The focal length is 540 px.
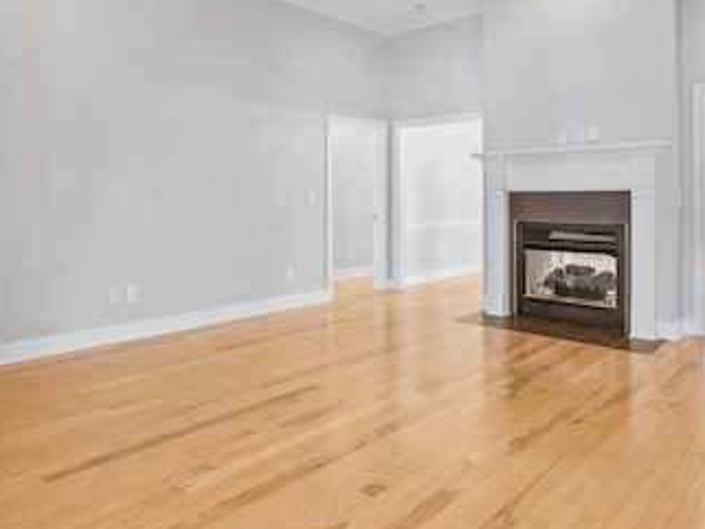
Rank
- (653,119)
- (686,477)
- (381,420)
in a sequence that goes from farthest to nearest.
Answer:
(653,119)
(381,420)
(686,477)

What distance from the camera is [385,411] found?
3.04 metres

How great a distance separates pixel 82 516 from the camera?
7.27 ft

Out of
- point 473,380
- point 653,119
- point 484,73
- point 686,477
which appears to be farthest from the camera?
point 484,73

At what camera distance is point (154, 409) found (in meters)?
3.24

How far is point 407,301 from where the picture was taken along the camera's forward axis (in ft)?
20.3

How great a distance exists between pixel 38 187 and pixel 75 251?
545mm

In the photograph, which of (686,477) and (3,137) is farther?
(3,137)

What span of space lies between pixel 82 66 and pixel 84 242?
4.50 feet

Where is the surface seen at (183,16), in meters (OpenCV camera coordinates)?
(-1.49, -2.24, 4.77)

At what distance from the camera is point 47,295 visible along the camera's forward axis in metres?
4.31

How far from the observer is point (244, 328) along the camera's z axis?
5070 mm

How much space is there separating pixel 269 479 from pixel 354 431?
55 centimetres

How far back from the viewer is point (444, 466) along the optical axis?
2412 millimetres

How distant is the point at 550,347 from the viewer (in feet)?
13.5

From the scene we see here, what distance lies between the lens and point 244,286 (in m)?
5.48

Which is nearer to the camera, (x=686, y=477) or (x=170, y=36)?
(x=686, y=477)

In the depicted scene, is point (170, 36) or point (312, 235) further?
point (312, 235)

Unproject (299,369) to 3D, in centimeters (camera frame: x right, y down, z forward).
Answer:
(-33, 69, 384)

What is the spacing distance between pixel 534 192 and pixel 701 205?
1.40 m

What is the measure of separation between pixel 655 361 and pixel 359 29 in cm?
484

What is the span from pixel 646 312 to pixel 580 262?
767mm

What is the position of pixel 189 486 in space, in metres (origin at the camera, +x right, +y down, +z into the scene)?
(-0.63, 0.87, 2.39)
